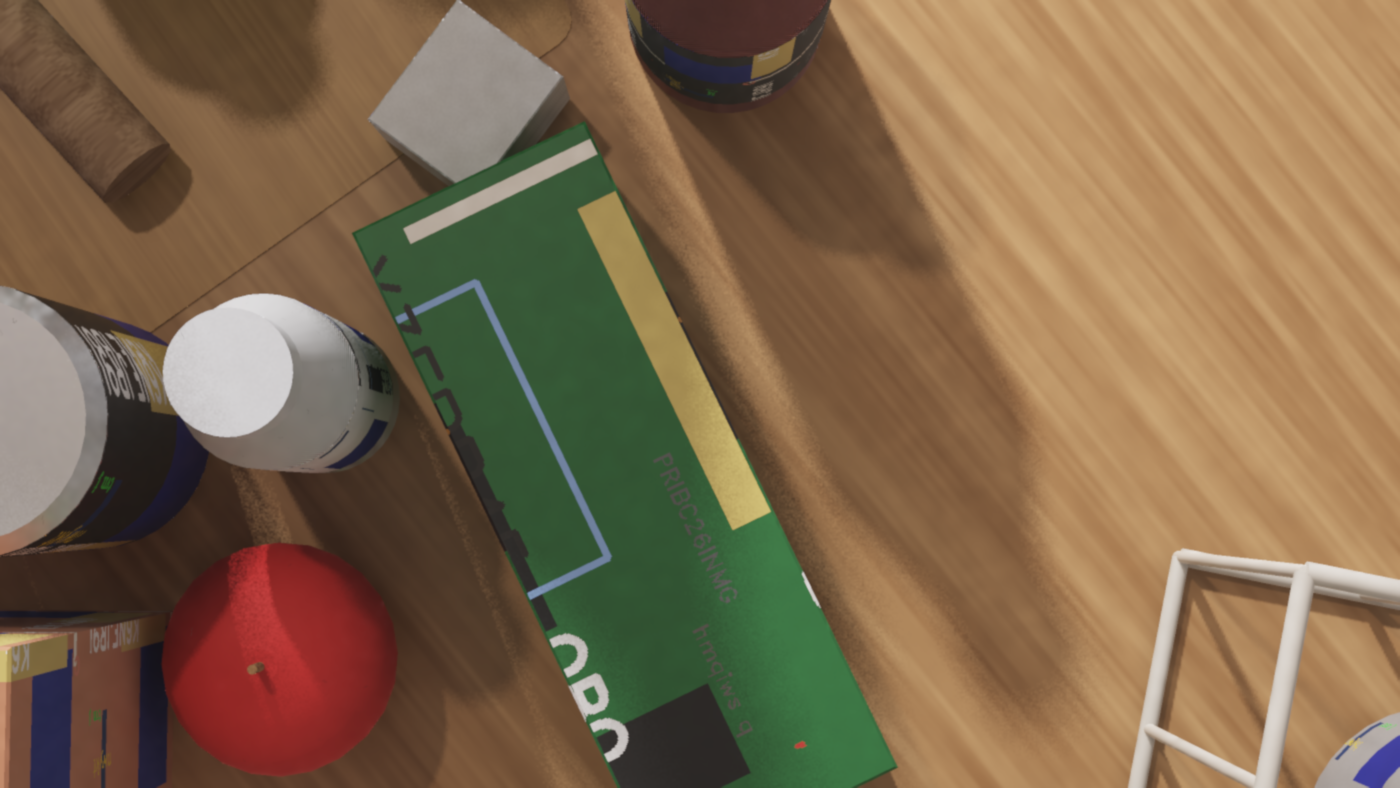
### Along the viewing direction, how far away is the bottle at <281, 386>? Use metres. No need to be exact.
About 0.52 metres

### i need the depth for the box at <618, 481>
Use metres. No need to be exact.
About 0.58 metres

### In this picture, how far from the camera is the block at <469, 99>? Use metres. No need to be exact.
About 0.62 metres

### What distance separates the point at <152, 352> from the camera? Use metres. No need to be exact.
About 0.61 metres

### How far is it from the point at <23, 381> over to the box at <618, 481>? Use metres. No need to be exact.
About 0.15 metres

